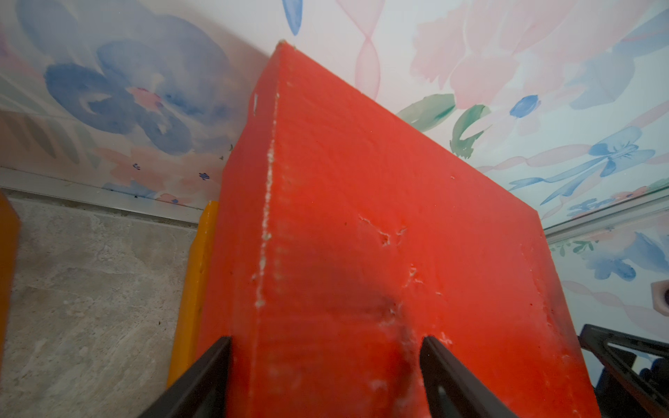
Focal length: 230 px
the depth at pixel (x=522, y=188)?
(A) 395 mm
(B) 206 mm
A

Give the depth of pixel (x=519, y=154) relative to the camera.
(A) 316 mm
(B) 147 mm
A

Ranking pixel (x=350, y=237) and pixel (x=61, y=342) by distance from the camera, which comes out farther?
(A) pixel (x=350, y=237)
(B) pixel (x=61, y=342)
B

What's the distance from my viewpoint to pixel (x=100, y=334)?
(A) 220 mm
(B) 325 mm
A

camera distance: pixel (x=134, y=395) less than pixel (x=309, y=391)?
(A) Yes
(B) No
B

